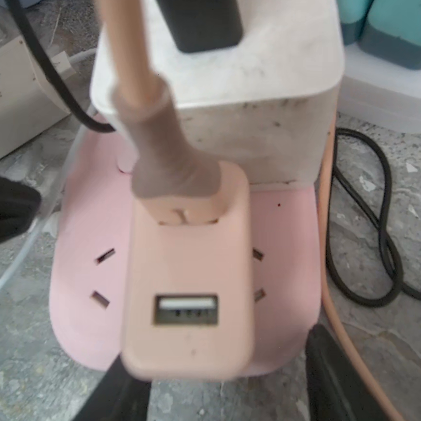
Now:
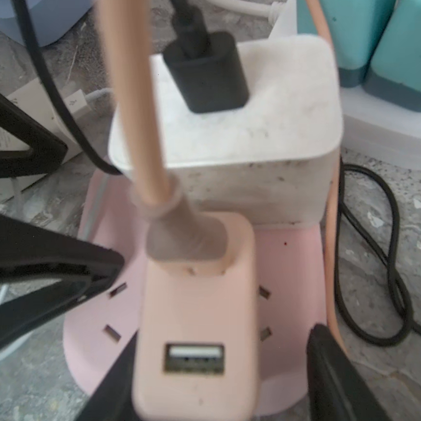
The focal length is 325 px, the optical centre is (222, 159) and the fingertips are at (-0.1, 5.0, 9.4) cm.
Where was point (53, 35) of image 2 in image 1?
out of view
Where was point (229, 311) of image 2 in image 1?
[222, 261]
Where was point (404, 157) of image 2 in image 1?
[398, 119]
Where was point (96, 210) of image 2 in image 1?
[81, 172]
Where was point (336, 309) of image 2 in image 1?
[327, 271]
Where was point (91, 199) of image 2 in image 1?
[76, 161]
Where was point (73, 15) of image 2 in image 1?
out of view
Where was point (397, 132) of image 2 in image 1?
[392, 91]
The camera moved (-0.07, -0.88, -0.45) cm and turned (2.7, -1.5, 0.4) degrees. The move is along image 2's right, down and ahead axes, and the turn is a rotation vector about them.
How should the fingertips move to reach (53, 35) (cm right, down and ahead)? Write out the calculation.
Match in image 1: out of view, so can't triangulate
Depth by eye ~ 22.3 cm
Right of the camera ~ -11.5 cm
Down from the camera ~ -8.0 cm
Offset = (right, down, depth) - fingertips = (-11.5, -8.0, 22.3) - (-0.1, 5.0, 9.4) = (-11.4, -13.0, 12.9) cm
Would the fingertips close on that exact spot? no
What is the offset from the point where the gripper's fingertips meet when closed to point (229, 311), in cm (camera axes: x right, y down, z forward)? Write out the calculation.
Match in image 1: (222, 261)
Lens distortion: small, but non-square pixels can throw off triangulation
Depth by eye ~ 6.6 cm
Right of the camera ~ 0.2 cm
Down from the camera ~ 2.9 cm
Offset = (right, down, depth) - fingertips = (0.2, 2.9, 6.6) - (-0.1, 5.0, 9.4) = (0.3, -2.1, -2.8) cm
Would the fingertips close on that exact spot? no
